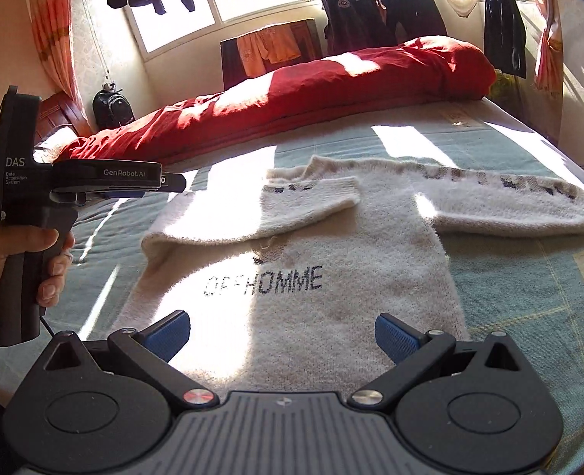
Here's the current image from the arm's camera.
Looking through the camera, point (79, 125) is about 129.1 centimetres away.
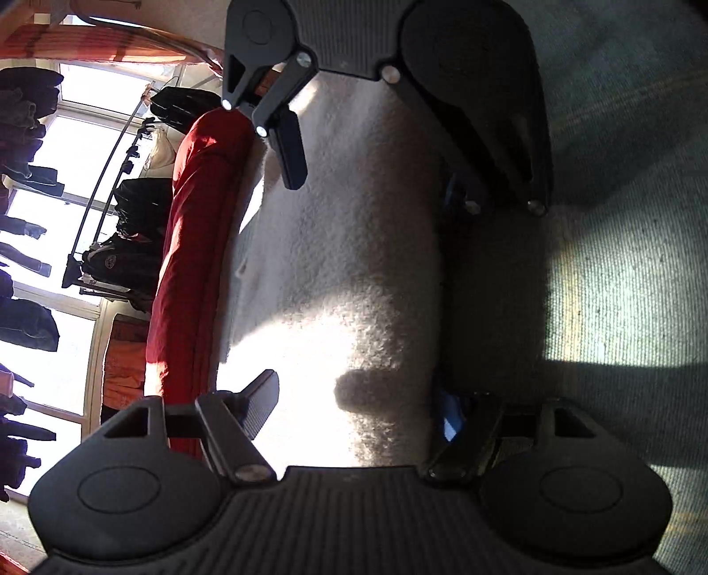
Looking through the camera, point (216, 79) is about 172.1 centimetres away.
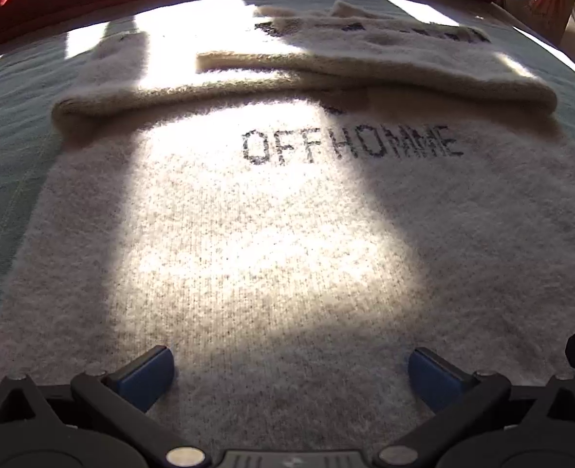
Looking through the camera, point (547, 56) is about 50.0 centimetres away.
